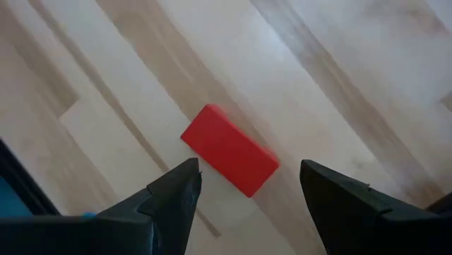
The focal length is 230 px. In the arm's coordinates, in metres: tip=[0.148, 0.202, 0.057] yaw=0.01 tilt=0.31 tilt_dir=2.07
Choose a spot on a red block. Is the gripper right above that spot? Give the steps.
Red block: at (229, 149)
Going straight down, the gripper lands at: (255, 154)
Offset right in the image ≈ -0.016 m
Offset up in the image ≈ 0.002 m
Image right, in the arm's axes = (cos(yaw), sin(yaw)) = (cos(0.01), sin(0.01)) = (1.000, 0.010)
Image up, in the arm's axes = (-sin(yaw), cos(yaw)) = (-0.010, 1.000)
Move = offset right × image right + offset up × image up = -0.016 × (1.000, 0.010) + 0.002 × (-0.010, 1.000) = (-0.016, 0.002) m
Target = tip + move = (0.148, 0.202) + (-0.016, 0.002) = (0.132, 0.204) m
Distance to move = √((-0.016)² + 0.002²) = 0.016 m
Lined up (within 0.02 m)? 0.016 < 0.02, so yes
